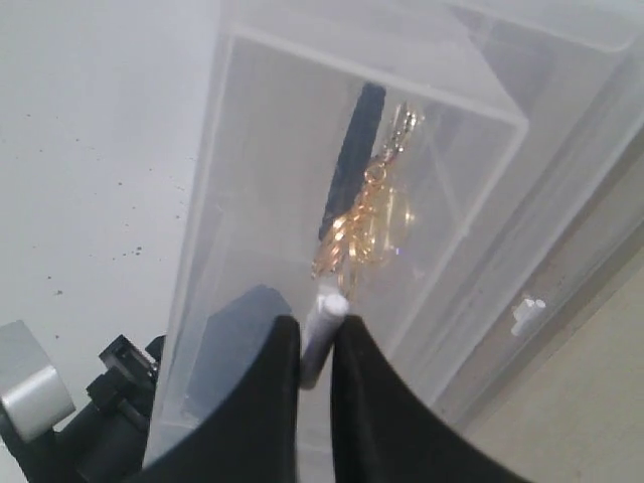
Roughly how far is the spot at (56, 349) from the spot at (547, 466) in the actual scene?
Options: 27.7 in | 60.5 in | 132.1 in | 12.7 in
27.7 in
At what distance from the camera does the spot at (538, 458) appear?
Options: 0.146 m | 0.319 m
0.319 m
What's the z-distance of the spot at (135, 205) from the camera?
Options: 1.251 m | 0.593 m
0.593 m
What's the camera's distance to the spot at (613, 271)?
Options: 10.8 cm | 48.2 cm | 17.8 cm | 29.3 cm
29.3 cm
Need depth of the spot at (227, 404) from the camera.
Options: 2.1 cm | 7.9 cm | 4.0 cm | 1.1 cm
7.9 cm
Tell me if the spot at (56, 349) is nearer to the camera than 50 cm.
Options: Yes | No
No
